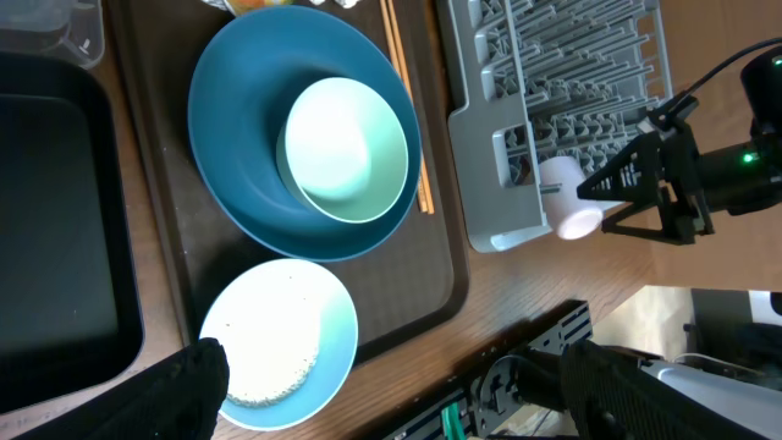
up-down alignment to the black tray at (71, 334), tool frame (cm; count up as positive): -10
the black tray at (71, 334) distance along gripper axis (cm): 12
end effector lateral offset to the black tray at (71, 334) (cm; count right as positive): -20
